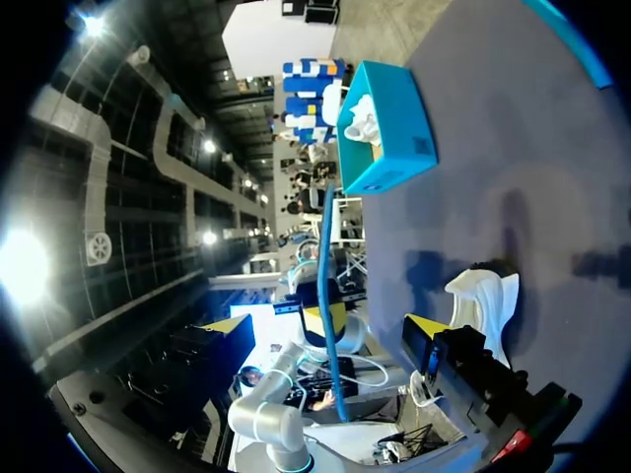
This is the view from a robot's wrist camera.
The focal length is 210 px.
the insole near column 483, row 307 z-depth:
217 mm
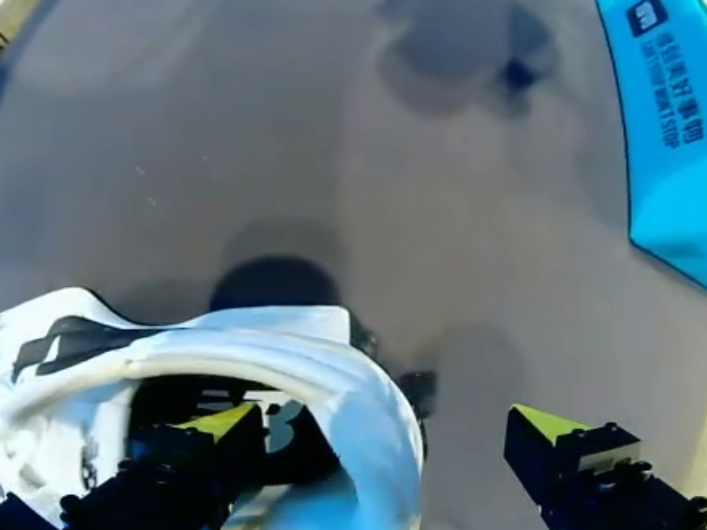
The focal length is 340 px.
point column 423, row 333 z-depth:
184 mm
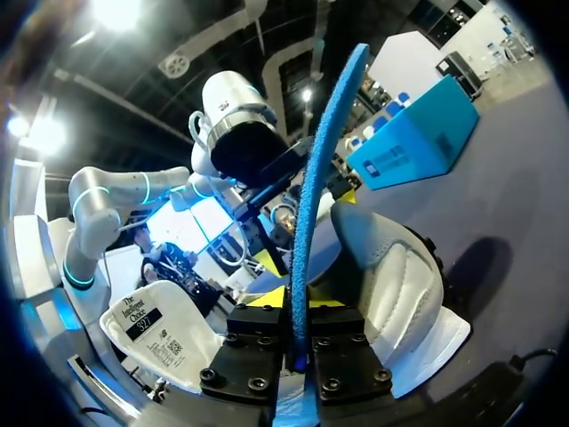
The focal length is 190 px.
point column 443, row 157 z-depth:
253 mm
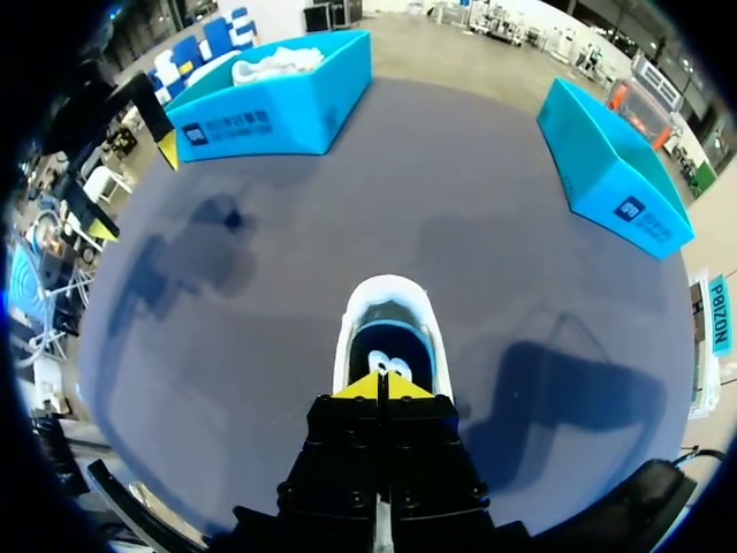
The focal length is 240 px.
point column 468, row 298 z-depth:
254 mm
